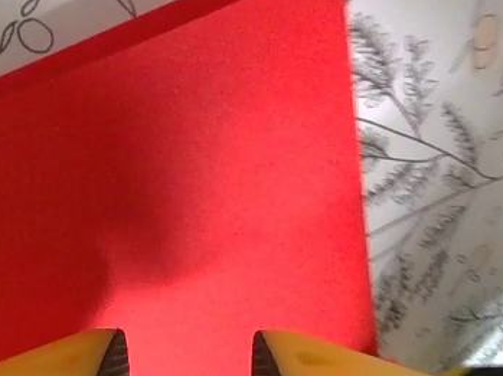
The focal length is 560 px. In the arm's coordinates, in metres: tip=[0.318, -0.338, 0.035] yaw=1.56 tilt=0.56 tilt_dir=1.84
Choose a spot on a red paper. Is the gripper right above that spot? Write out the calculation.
Red paper: pixel (153, 183)
Where the gripper would land: (153, 315)
Error right in the picture ≈ 0.001 m
Error up in the picture ≈ 0.026 m
Picture right, in the arm's axes = (cos(yaw), sin(yaw)) = (cos(1.56), sin(1.56)) = (0.011, 1.000)
Picture up, in the arm's axes = (-sin(yaw), cos(yaw)) = (-1.000, 0.011)
Move = error right · picture right + error up · picture up = 0.001 · (0.011, 1.000) + 0.026 · (-1.000, 0.011) = (-0.026, 0.001) m
New position = tip + move = (0.318, -0.338) + (-0.026, 0.001) = (0.292, -0.337) m
Distance to move = √((-0.026)² + 0.001²) = 0.026 m
Lined up (within 0.02 m)? 0.026 ≥ 0.02, so no
